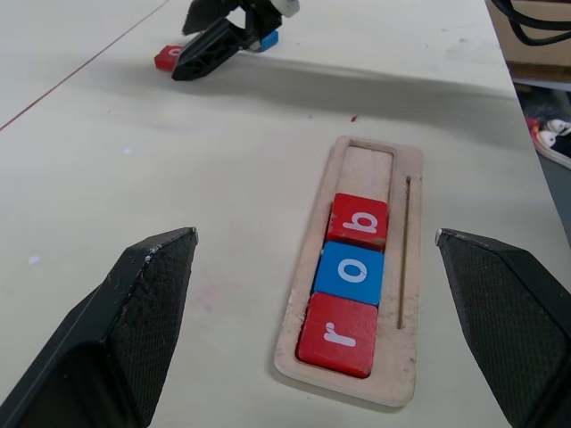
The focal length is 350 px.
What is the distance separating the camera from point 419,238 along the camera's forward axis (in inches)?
7.61

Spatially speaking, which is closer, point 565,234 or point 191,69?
point 565,234

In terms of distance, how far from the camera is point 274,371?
0.152 metres

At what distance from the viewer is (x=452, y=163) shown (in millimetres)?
243

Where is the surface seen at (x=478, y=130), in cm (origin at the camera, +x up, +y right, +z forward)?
(6.6, 15.0, 27.1)

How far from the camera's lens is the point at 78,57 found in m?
0.345

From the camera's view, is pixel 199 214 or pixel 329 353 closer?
pixel 329 353

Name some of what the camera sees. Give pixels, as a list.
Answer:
- blue block (268, 40)

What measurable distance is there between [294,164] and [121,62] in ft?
0.733

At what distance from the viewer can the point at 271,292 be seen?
17.8 centimetres

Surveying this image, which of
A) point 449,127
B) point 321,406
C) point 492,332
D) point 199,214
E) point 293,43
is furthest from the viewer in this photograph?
point 293,43

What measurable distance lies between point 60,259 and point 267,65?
0.249 metres

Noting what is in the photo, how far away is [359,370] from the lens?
0.465ft

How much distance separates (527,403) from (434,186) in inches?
7.03

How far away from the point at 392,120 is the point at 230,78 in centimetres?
15.0

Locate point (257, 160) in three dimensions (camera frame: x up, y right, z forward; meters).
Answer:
(0.038, -0.019, 0.245)

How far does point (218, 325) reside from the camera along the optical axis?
166 millimetres

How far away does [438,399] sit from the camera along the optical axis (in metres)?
0.141
